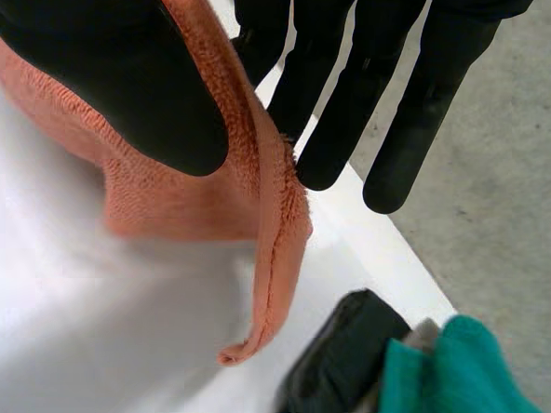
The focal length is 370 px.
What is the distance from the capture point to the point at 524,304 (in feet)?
1.922

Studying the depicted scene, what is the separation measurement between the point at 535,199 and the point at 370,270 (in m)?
0.267

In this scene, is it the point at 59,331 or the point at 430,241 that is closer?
the point at 59,331

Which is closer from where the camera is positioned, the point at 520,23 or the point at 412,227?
the point at 520,23

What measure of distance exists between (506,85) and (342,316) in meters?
0.415

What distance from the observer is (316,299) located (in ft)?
1.374

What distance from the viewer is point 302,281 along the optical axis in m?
0.419

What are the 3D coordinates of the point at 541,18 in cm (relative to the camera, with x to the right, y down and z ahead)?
(35.1, -24.9, 48.1)

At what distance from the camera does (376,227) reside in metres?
0.609

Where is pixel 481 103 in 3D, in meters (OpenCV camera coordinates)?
(0.308, -0.154, 0.545)

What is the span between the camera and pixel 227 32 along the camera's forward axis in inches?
26.68

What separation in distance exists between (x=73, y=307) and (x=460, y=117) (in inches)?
22.37

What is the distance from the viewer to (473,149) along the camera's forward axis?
568 millimetres

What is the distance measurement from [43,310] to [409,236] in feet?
1.884

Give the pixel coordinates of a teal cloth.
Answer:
[464,376]

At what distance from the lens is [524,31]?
49.4 cm

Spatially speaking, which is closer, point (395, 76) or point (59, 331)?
point (59, 331)

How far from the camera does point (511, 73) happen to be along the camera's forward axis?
0.515 m
